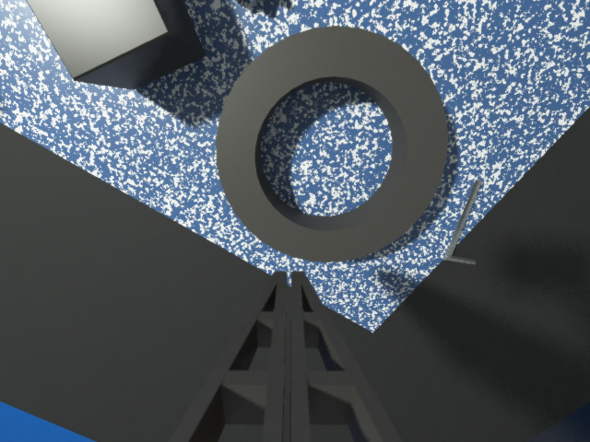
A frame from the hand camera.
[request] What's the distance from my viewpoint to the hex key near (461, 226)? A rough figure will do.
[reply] approximately 17 cm
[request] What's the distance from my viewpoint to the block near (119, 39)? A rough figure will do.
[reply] approximately 11 cm
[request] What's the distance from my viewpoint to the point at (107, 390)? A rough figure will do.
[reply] approximately 24 cm
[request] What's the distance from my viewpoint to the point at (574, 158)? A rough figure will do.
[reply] approximately 16 cm
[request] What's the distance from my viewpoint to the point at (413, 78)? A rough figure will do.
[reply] approximately 13 cm
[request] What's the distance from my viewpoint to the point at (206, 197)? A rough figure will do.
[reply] approximately 17 cm
